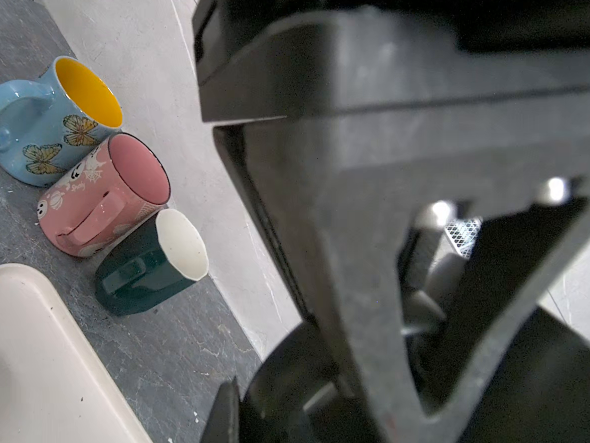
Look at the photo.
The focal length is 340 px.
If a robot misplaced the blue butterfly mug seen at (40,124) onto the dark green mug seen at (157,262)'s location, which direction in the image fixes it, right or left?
Left
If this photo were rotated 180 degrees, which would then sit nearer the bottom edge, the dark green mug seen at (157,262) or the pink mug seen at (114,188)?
The pink mug
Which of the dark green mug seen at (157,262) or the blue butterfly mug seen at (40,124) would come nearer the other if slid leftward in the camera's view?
The dark green mug
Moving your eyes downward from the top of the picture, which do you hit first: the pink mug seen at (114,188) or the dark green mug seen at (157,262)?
The pink mug
